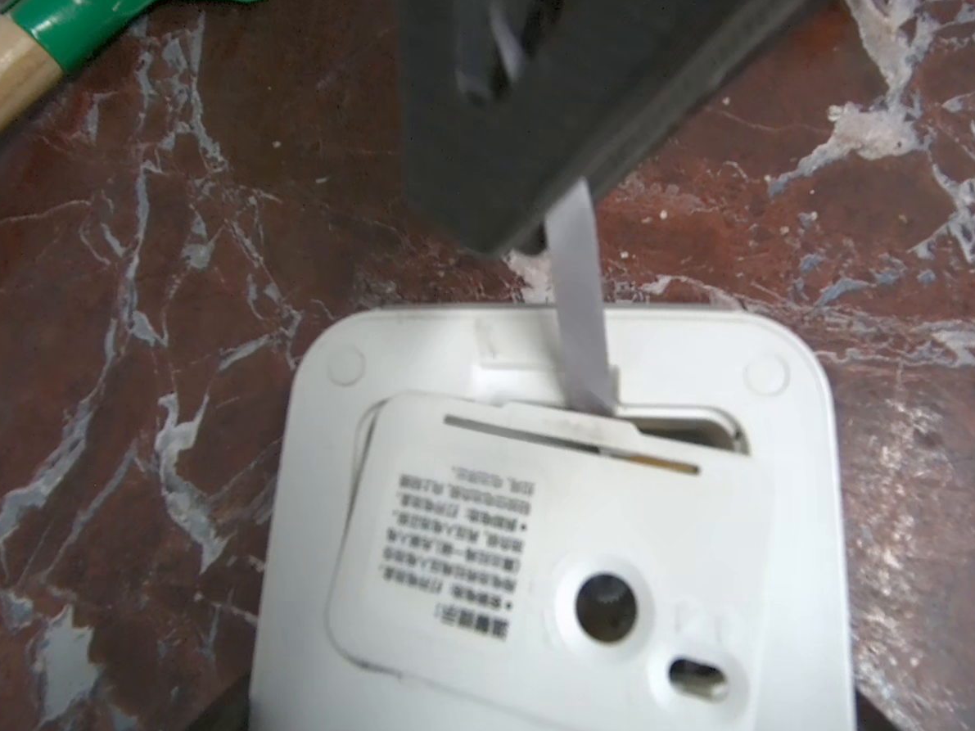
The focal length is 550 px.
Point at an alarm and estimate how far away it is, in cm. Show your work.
Pixel: (553, 573)
Endpoints: (263, 590), (846, 590)
Apparent span = 846 - 263 = 583 px
Real span: about 8.3 cm
Depth = focal length * real span / apparent span = 550 * 8.3 / 583 = 7.8 cm
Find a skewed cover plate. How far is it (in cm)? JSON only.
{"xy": [644, 539], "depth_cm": 7.6}
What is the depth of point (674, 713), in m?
0.071
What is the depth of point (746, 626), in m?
0.073
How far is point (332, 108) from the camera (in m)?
0.159
